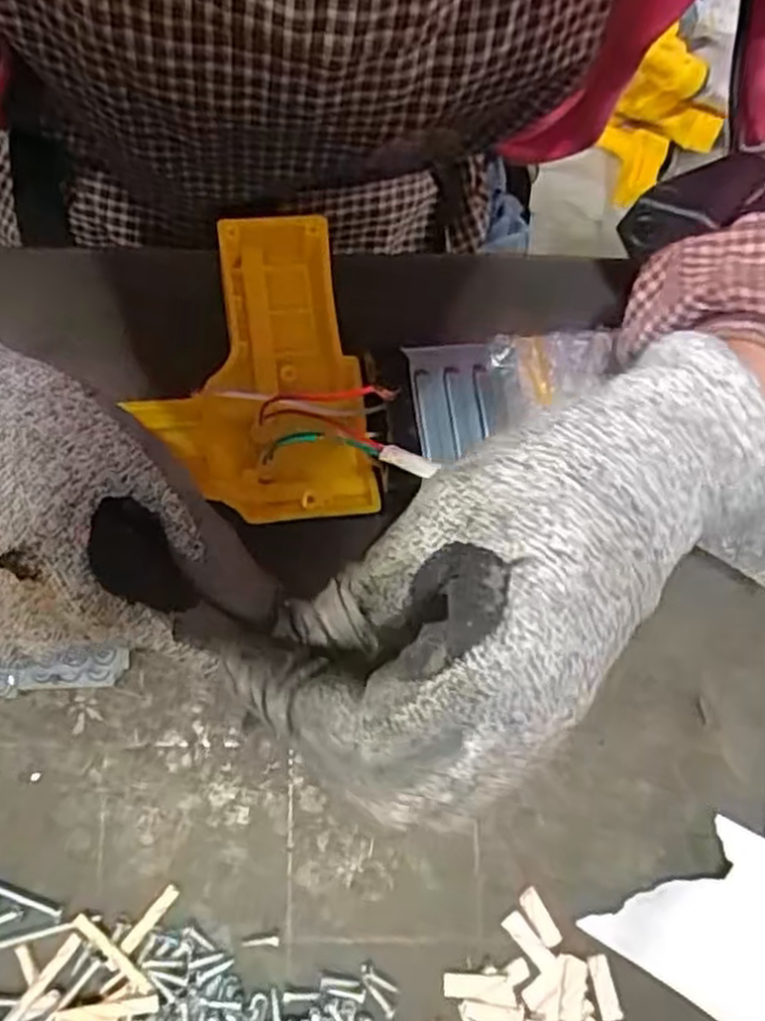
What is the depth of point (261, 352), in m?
0.281
